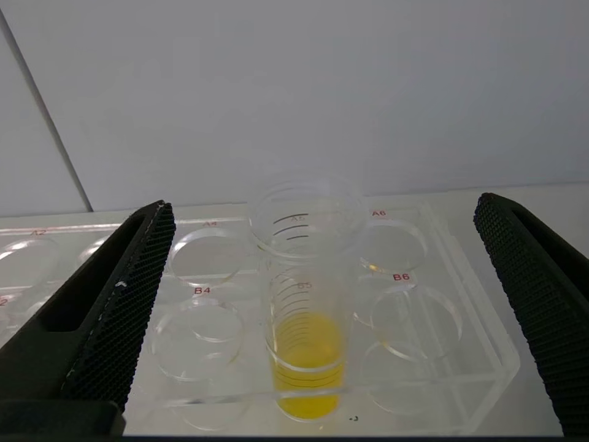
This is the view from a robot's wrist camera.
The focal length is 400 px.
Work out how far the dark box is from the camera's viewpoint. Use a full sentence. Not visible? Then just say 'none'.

none

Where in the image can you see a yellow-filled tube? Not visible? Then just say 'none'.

x=305, y=307

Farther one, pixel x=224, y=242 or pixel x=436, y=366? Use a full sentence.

Of pixel x=224, y=242 and pixel x=436, y=366, the one with the larger depth is pixel x=224, y=242.

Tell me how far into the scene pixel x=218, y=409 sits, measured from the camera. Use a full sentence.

Looking through the camera, pixel x=218, y=409 is about 171 millimetres away.

